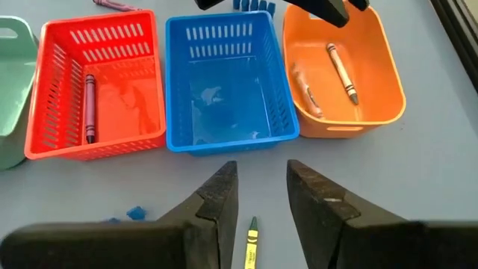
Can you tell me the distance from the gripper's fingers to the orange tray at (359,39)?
Around 25.7 cm.

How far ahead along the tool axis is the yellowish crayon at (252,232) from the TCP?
Around 7.9 cm.

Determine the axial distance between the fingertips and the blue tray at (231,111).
Around 17.0 cm.

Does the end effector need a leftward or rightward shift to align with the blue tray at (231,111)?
Left.

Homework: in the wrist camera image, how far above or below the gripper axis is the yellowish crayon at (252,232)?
Down 10.5 cm.

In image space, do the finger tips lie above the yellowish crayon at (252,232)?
Yes.

